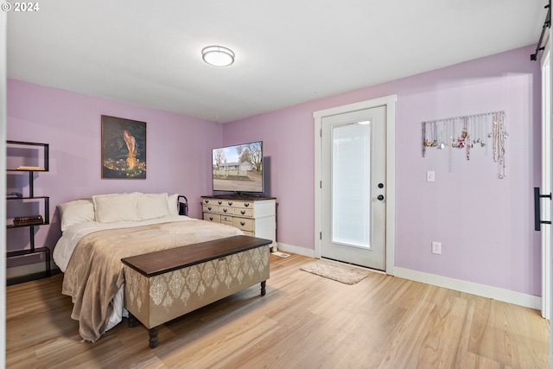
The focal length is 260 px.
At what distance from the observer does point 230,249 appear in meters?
2.26

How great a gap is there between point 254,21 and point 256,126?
2.70 meters

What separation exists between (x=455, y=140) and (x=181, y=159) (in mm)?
4004

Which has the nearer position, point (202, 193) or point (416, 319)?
point (416, 319)

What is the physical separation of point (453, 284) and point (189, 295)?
8.44ft

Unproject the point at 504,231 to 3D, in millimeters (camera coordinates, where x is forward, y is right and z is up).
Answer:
(2424, 2097, -430)

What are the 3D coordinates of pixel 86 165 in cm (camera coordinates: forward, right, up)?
(358, -258, 26)

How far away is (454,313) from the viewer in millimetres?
2227

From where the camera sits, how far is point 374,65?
107 inches

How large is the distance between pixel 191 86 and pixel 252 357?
2963 mm

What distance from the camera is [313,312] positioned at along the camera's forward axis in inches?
89.0

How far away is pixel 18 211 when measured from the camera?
10.1 feet

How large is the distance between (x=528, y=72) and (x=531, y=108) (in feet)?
1.08

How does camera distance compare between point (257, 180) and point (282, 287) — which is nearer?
point (282, 287)

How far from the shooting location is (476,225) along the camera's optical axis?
2568mm

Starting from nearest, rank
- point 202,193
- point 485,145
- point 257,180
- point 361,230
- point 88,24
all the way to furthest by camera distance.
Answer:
1. point 88,24
2. point 485,145
3. point 361,230
4. point 257,180
5. point 202,193

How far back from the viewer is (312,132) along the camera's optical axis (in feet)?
12.8

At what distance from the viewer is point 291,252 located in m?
4.15

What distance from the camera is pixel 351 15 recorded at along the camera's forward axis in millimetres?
1905

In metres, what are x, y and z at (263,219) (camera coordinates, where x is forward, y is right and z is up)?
(4.07, -0.21, -0.55)

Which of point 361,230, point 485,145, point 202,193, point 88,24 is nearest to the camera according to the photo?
point 88,24

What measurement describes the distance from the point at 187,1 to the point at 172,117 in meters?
3.00
